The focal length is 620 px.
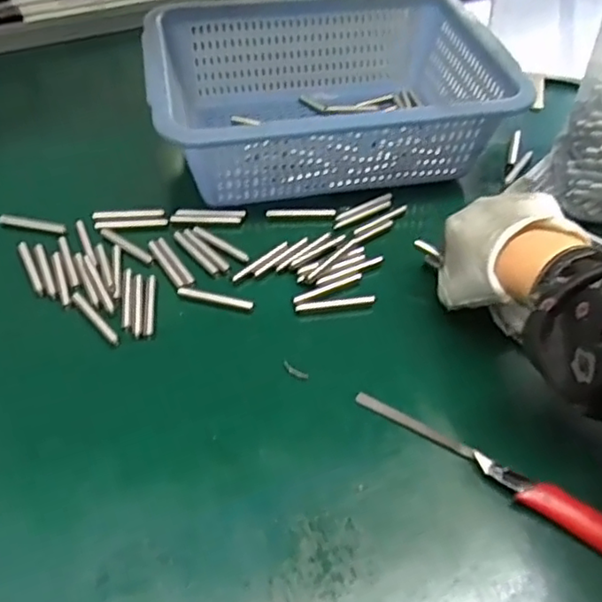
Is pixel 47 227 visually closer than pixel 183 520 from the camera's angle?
No

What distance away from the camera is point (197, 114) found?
62.8 centimetres

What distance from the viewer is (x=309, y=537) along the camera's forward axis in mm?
343

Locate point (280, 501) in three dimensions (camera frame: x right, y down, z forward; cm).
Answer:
(-1.2, 11.6, 35.7)

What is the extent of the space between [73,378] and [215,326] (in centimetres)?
10.2

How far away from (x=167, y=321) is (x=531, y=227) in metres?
0.252

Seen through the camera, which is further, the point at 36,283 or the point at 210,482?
the point at 36,283

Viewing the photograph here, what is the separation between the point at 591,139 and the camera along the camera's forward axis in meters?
0.500

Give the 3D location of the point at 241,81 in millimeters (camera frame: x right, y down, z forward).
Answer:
(-62, -225, 645)

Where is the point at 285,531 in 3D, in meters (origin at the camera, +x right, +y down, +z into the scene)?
(-0.009, 0.129, 0.345)

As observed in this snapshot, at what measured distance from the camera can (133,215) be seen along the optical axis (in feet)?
1.734

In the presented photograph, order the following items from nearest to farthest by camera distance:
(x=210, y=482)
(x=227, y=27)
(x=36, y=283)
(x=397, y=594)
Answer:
1. (x=397, y=594)
2. (x=210, y=482)
3. (x=36, y=283)
4. (x=227, y=27)

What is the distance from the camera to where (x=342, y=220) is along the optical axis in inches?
20.99

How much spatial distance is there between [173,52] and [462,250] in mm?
366

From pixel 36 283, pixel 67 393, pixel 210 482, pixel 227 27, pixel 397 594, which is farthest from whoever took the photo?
pixel 227 27

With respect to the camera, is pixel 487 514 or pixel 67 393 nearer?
pixel 487 514

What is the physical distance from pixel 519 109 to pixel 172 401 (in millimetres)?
354

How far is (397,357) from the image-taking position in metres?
0.441

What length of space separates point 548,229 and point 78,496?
318mm

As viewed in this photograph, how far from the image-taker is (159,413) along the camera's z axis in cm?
39.4

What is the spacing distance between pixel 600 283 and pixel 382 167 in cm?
25.1

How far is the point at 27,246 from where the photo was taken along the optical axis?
49.6 cm

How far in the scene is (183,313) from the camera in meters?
0.455
